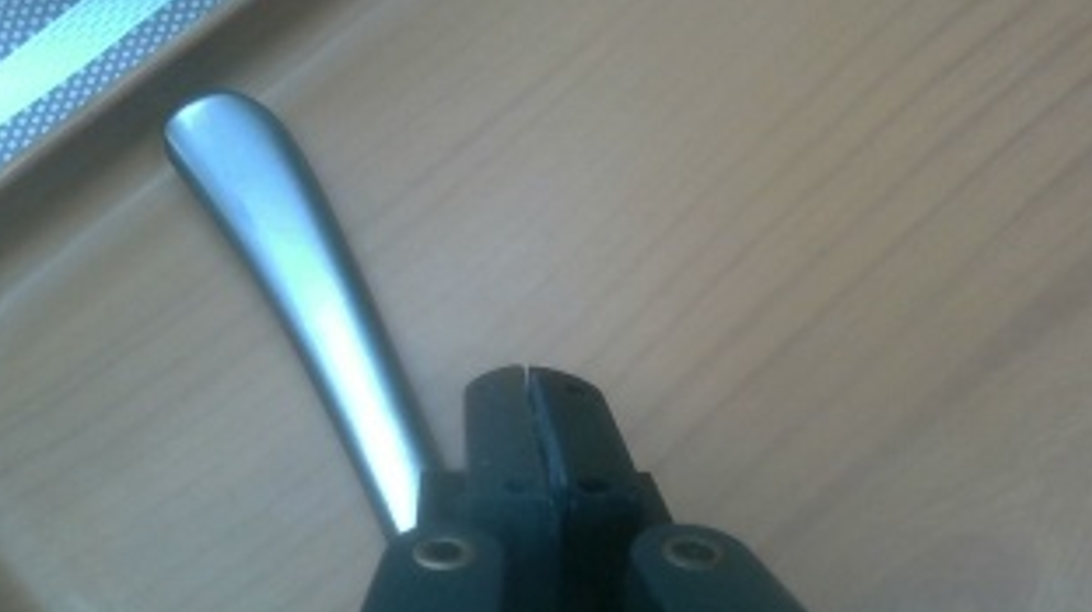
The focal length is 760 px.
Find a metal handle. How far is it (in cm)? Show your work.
Location: (288, 264)
Opposite edges: (283, 325), (362, 279)
Size in the image = sqrt((362 - 283)^2 + (325 - 279)^2) = 91 px
True size ≈ 1.4 cm
Depth = focal length * true size / size in the image = 760 * 1.4 / 91 = 11.7 cm
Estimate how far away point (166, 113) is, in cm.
12.4
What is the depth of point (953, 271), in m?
0.123
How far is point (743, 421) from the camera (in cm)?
11.7
